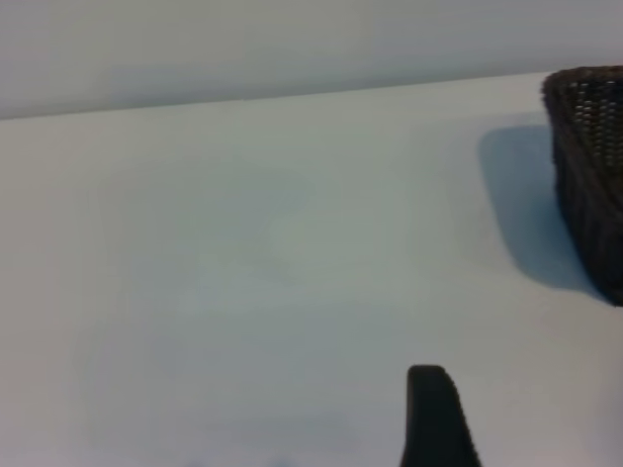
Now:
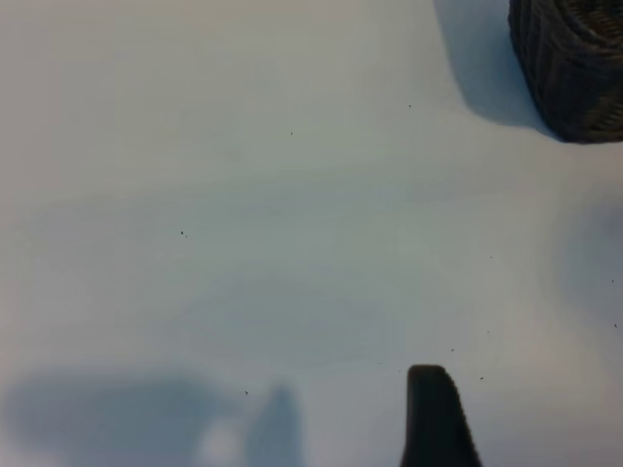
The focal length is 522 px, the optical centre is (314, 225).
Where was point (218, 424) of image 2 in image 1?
out of view
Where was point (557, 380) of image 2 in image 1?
out of view
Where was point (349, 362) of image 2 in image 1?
out of view
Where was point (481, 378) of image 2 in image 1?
out of view
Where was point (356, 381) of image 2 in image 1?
out of view
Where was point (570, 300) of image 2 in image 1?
out of view
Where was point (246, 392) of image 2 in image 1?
out of view
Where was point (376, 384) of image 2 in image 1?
out of view
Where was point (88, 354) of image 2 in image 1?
out of view
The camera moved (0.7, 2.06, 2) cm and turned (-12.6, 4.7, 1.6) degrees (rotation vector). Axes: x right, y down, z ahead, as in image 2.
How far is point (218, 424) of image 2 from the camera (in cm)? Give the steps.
Match in image 1: out of view, so can't triangulate
Estimated depth ≈ 21.6 cm
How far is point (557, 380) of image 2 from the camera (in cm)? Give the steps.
Match in image 1: out of view, so can't triangulate
Estimated depth ≈ 22.8 cm
